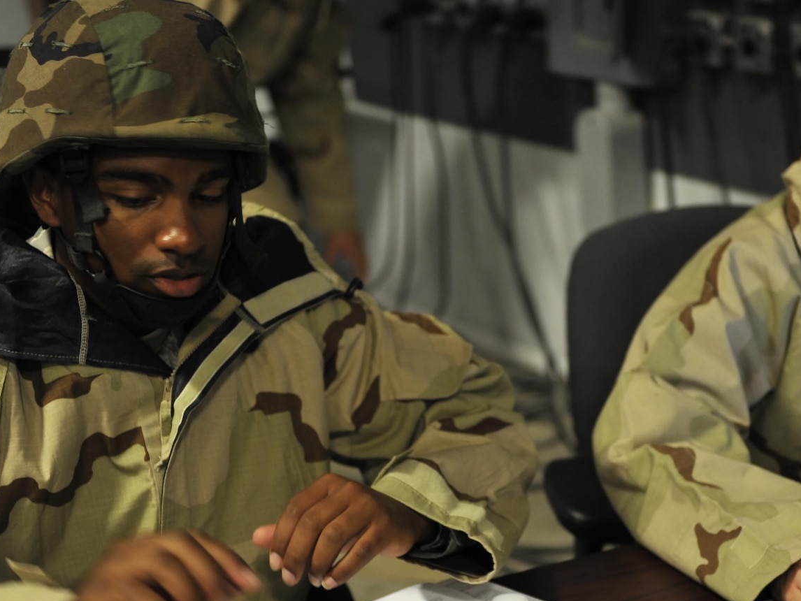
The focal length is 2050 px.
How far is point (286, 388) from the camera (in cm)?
191.6
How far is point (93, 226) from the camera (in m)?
1.767
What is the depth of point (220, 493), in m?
1.897
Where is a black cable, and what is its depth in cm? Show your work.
Pixel: (504, 201)
Opposite edges: (465, 31), (563, 439)
Span in pixels = √((563 - 465)² + (439 - 31)²) = 420 px
True span ≈ 83.5 cm
Distance from the camera = focal length · true span / span in pixels = 2050 · 83.5 / 420 = 407.6 cm
